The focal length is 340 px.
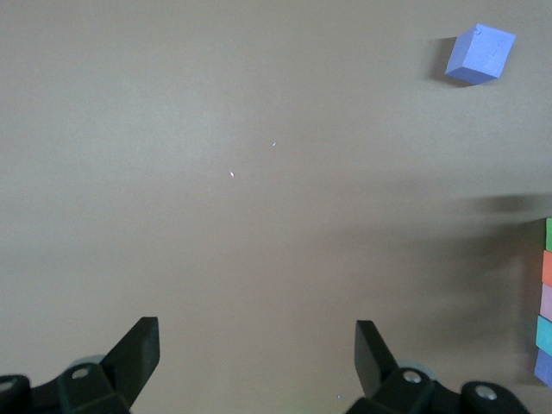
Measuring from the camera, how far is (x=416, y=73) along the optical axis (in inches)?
21.75

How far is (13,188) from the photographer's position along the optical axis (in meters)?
0.60

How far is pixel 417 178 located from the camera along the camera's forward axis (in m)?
0.58

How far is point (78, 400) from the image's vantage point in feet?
0.31

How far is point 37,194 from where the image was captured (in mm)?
597

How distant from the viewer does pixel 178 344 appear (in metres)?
0.65

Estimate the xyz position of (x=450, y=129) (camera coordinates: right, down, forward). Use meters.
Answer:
(0.294, -0.138, 0.567)

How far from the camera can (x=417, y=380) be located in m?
0.10

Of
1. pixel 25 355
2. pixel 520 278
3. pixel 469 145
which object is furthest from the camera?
pixel 25 355

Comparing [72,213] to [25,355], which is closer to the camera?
[72,213]

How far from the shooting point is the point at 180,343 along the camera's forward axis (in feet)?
2.11

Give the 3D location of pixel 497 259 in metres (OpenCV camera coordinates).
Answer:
(0.399, 0.089, 0.606)

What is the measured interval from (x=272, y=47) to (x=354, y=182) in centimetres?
26.4

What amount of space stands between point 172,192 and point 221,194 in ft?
0.28

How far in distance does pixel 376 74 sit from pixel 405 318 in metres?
0.44

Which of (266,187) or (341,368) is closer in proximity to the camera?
(266,187)

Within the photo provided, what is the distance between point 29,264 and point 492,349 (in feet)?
2.93
